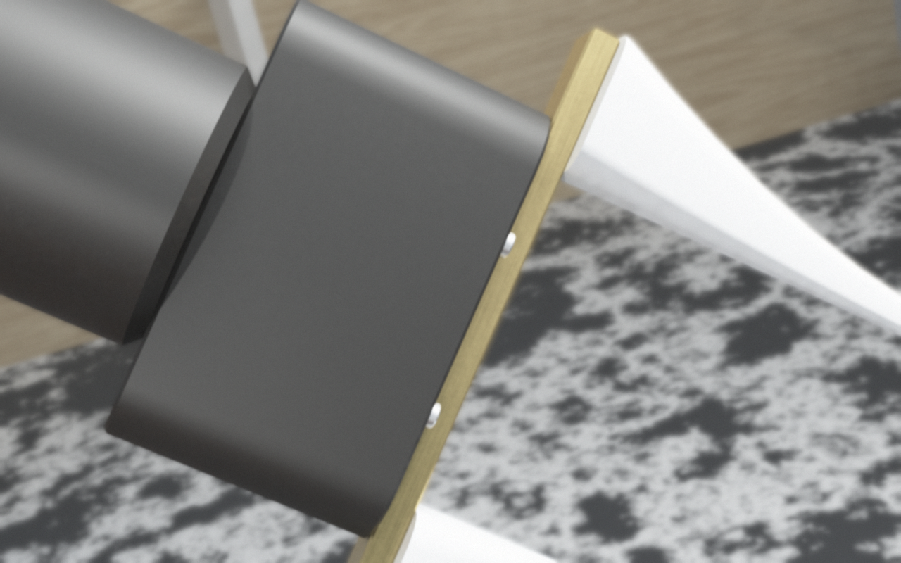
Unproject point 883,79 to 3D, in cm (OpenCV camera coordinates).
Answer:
(120.8, -56.2, 360.6)

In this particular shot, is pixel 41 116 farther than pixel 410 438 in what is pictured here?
No

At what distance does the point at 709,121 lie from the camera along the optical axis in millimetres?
3524

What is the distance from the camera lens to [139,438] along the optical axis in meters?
0.229

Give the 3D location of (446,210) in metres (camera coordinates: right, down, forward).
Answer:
(-0.001, -0.013, 0.232)

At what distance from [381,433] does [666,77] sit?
333.4 cm

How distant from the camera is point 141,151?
20.8cm

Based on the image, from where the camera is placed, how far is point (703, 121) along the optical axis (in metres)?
3.521

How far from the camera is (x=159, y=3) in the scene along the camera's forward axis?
3.124 metres

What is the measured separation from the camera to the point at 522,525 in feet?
6.412

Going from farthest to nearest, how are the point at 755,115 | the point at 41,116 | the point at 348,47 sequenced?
the point at 755,115
the point at 348,47
the point at 41,116

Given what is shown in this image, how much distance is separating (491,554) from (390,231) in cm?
6.3

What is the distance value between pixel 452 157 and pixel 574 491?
1.824m

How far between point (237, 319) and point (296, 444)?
0.025 m

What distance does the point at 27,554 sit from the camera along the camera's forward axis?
2.260m

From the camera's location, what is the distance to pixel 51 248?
21.1 cm

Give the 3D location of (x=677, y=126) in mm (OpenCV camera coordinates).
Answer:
(43, -29, 243)

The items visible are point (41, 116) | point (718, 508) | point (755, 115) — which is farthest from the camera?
point (755, 115)

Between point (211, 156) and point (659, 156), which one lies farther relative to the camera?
point (659, 156)

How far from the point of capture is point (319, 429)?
0.752 feet

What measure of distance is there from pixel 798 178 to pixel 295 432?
122.24 inches

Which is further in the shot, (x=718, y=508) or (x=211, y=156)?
(x=718, y=508)

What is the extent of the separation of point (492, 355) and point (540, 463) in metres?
0.501
